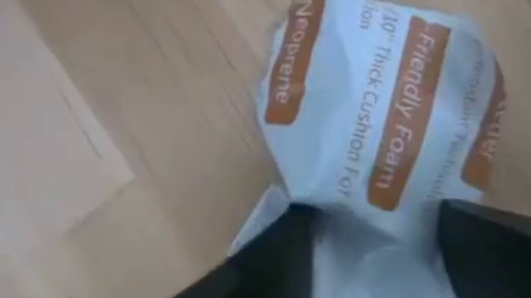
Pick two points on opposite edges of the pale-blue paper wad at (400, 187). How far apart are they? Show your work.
Real span ≈ 4.3 cm
Endpoints: (276, 166), (478, 201)
Apparent span = sqrt((478 - 276)^2 + (201 - 166)^2) = 205 px
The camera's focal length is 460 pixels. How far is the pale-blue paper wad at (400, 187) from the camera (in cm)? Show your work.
Distance = focal length * real span / apparent span = 460 * 4.3 / 205 = 9.6 cm
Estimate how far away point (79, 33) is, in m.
0.11
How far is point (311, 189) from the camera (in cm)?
9.4
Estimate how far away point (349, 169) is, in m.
0.09
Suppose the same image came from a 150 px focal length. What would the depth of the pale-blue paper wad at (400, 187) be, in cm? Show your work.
Distance = focal length * real span / apparent span = 150 * 4.3 / 205 = 3.1 cm
